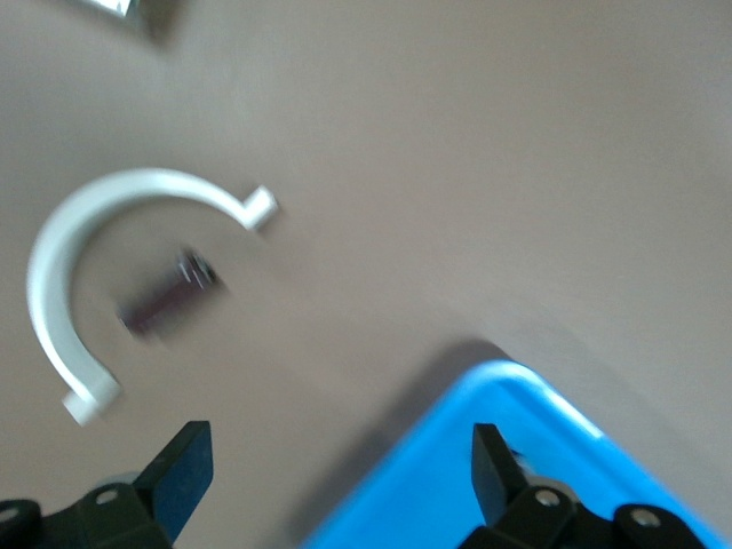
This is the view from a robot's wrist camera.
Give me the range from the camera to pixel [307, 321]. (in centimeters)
Its depth is about 32.2 centimeters.
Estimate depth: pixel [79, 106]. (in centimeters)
29.3 centimeters from the camera.
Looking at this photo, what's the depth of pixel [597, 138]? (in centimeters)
About 32.0 centimeters from the camera.
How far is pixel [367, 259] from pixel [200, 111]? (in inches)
They're about 6.0 inches apart.
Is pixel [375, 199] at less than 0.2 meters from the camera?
No
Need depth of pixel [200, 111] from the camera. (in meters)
Estimated at 0.299 meters.
